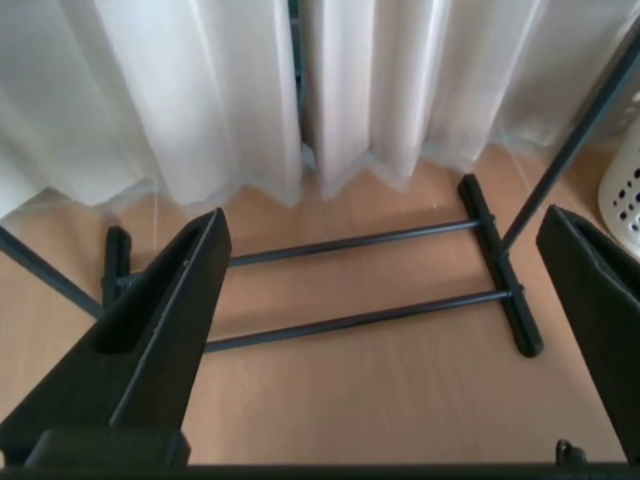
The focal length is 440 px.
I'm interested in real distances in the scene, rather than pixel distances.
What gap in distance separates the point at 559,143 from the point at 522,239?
0.900ft

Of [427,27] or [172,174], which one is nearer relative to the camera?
[427,27]

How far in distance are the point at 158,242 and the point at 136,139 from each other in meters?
0.223

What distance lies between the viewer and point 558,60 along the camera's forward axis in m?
0.813

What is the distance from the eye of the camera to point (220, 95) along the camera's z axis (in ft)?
2.587

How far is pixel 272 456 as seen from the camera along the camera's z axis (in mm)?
715

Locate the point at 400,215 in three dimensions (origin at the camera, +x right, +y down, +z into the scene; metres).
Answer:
(0.176, -0.054, 0.936)

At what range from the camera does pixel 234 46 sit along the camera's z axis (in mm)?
679

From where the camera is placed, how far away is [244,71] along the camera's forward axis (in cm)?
71.3

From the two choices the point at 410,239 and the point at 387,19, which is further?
the point at 410,239

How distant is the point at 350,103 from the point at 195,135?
289 millimetres

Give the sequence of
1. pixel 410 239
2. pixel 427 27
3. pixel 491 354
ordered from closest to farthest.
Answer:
1. pixel 427 27
2. pixel 491 354
3. pixel 410 239

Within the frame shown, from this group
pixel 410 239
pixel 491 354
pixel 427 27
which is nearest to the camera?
pixel 427 27

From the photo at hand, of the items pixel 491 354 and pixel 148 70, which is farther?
pixel 491 354

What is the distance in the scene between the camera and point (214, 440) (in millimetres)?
733

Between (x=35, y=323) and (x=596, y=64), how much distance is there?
3.863 feet

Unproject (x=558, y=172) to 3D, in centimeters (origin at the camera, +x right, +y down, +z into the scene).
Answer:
(34.6, -9.8, 60.4)

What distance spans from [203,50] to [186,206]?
1.138ft

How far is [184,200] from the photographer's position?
0.911 meters

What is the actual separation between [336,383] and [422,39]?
1.936 ft

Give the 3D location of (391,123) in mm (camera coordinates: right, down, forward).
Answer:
(141, -230, 846)

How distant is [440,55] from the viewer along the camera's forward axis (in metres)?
0.790

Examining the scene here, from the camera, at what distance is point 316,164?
903 mm
